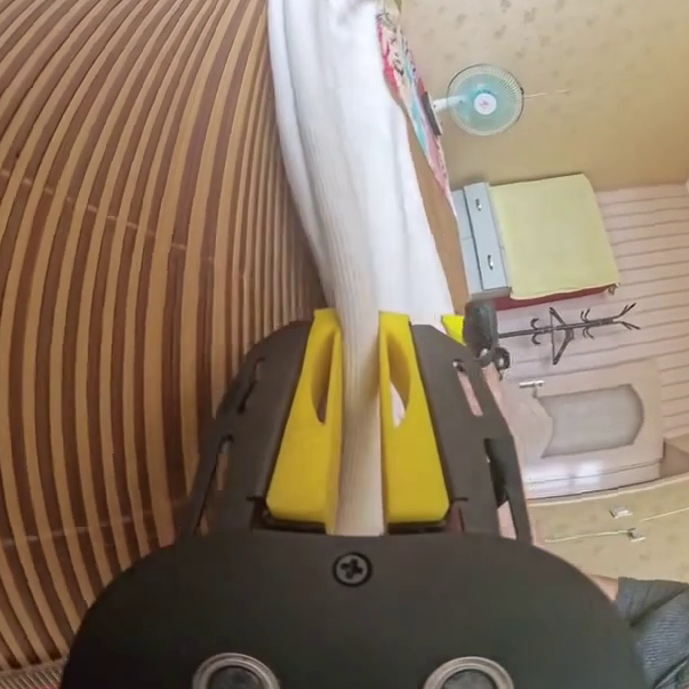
estimated 3D distance, the point at [530, 360] to the point at [433, 54] - 2.89 meters
the point at [527, 378] distance from lens - 3.03 meters
spatial distance the point at [553, 323] to the point at [630, 263] - 1.21 meters
the point at [630, 263] camera range - 2.56 meters
